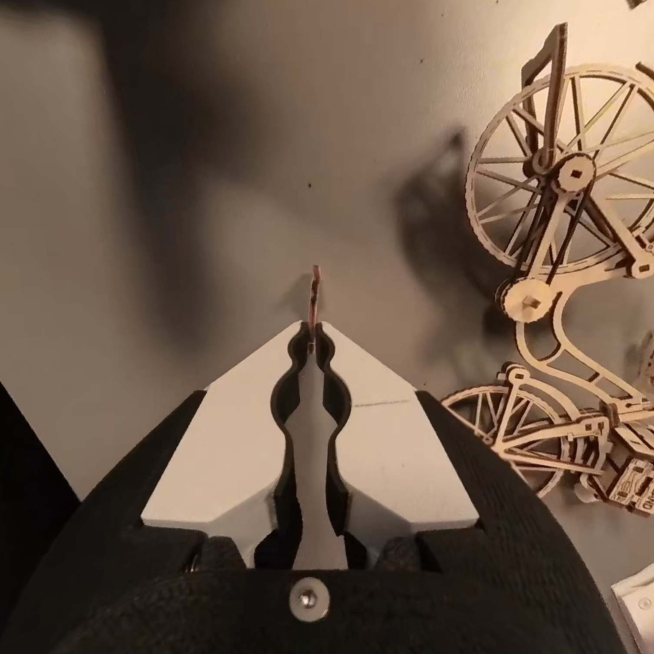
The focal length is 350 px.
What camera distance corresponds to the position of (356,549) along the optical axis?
0.167 metres

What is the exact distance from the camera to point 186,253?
150 mm

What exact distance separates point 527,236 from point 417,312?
5.0cm

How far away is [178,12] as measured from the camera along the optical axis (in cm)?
14.3

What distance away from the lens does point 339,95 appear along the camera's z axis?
152 mm

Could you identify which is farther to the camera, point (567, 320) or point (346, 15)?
point (567, 320)

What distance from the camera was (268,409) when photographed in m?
0.087

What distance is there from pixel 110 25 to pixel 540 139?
6.52 inches

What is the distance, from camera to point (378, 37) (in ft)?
0.501

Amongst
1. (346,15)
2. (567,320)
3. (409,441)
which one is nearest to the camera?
(409,441)

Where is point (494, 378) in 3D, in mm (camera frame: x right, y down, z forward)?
(79, 26, 169)

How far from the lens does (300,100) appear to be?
151mm

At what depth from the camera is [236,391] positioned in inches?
3.68

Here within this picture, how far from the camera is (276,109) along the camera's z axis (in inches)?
5.91

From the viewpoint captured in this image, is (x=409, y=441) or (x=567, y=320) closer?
(x=409, y=441)

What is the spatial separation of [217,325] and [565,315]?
16.1 centimetres

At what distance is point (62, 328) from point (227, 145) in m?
0.104

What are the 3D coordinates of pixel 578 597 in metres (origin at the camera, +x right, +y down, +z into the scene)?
(0.038, 0.042, 0.052)

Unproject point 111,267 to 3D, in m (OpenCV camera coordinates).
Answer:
(-0.091, -0.024, 0.147)

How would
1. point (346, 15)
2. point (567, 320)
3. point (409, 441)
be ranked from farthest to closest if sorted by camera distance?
point (567, 320) > point (346, 15) > point (409, 441)

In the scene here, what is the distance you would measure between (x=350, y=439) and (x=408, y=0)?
173 mm

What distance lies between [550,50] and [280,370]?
12.8 cm
